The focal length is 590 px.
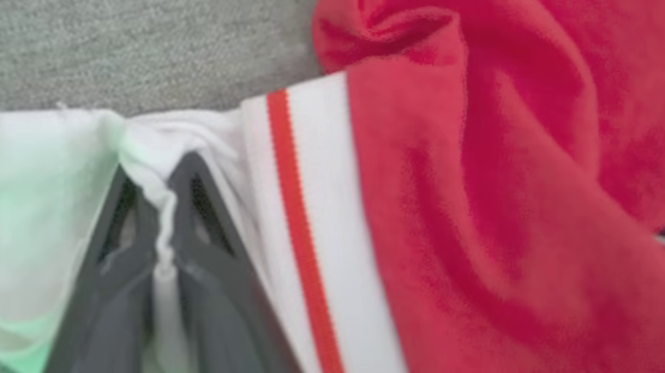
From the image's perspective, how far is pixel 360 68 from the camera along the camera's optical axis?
0.114 meters

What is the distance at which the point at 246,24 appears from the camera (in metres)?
0.113

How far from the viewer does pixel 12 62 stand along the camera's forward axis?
0.317 feet

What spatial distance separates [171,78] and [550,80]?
0.246 feet

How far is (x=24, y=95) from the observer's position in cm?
9.7

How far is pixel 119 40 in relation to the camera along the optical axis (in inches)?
4.09

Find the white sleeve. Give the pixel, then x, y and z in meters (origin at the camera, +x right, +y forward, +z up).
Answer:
(49, 204), at (-0.047, 0.093, -0.004)

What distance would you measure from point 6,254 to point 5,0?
47 millimetres

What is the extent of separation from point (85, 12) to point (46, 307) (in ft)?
0.176

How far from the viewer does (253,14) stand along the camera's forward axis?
0.374 feet

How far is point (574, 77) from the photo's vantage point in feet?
0.420

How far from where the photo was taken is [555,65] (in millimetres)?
128

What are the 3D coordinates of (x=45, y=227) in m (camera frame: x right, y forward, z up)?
(-0.047, 0.093, -0.008)

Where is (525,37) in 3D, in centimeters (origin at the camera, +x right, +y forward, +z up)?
(3.8, 12.8, 3.0)
